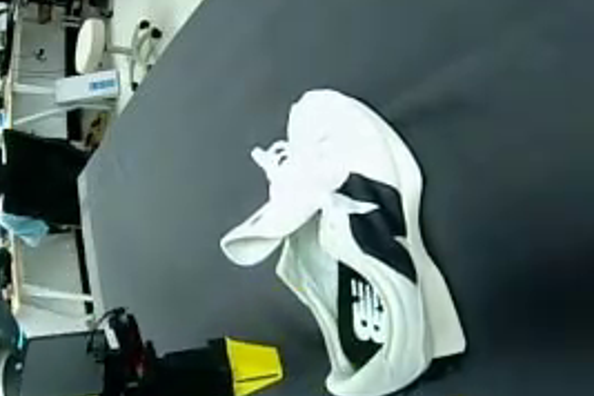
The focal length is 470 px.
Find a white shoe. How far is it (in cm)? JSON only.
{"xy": [350, 243], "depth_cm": 35.6}
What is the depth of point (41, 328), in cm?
289.8
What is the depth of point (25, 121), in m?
2.835
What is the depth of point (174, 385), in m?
0.300
